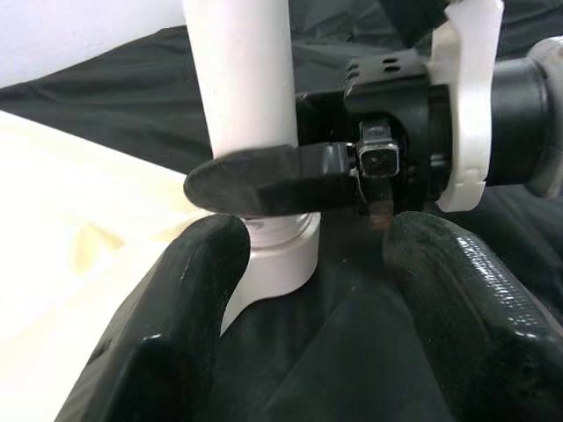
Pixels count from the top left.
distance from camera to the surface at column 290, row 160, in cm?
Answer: 11.0 centimetres.
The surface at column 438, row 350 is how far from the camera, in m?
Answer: 0.071 metres.
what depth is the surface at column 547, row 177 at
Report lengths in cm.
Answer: 11.5 centimetres.
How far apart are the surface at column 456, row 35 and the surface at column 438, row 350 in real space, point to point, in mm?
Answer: 83 millimetres.
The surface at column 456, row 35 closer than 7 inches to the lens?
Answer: Yes.
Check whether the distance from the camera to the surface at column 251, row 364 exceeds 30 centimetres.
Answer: No.
